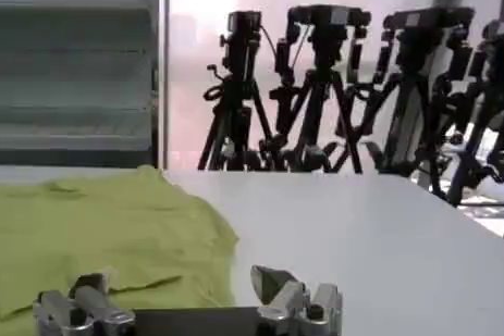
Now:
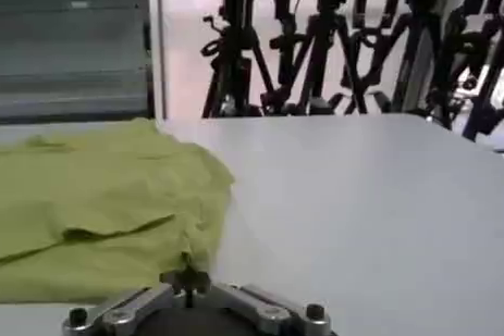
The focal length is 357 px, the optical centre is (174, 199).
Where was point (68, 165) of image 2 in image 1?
[81, 213]
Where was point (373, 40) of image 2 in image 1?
[366, 94]
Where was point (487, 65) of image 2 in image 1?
[472, 123]
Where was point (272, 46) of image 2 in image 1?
[271, 96]
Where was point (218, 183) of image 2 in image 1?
[223, 240]
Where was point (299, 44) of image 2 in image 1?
[297, 95]
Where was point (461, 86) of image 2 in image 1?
[448, 141]
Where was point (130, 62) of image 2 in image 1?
[135, 101]
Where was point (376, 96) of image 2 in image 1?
[368, 146]
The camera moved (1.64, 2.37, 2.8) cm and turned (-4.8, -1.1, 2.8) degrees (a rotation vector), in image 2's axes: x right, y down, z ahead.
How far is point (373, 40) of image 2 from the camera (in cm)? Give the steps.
In image 1: (366, 94)
Lens distortion: small
With the camera's turn undone = (366, 94) rotated by (4.8, 1.1, -2.8) degrees = (375, 49)
Disparity in y = 49 - 40 = 9 px, too small to triangulate
Depth by eye ~ 119.2 cm
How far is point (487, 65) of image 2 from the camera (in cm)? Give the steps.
In image 1: (472, 123)
Lens distortion: too large to triangulate
Depth by eye ~ 113.2 cm
